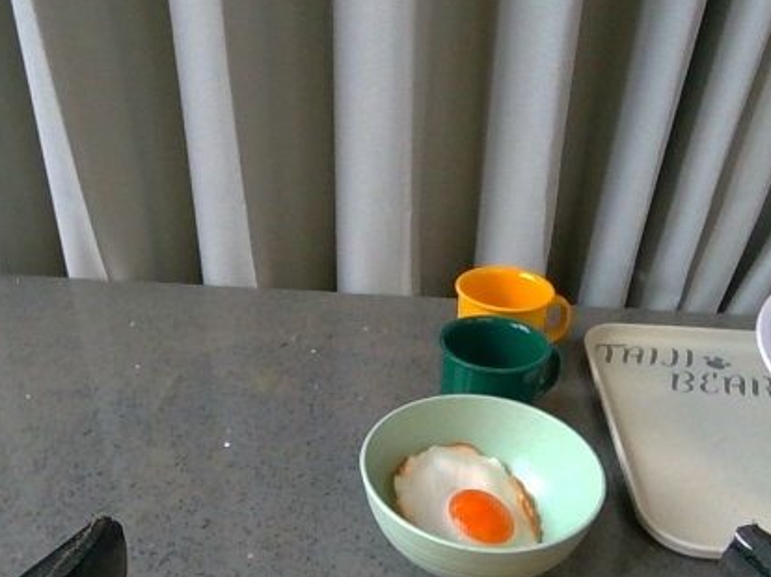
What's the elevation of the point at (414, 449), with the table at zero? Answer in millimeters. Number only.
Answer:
33
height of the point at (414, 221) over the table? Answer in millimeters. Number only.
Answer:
76
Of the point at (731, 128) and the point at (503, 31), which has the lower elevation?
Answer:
point at (731, 128)
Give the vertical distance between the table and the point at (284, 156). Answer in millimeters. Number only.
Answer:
122
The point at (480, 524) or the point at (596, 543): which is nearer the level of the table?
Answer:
point at (596, 543)
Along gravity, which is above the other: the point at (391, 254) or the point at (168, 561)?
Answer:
point at (391, 254)
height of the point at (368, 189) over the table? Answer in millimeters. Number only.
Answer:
103
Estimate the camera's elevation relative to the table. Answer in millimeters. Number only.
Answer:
304
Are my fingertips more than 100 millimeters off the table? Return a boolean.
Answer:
True.
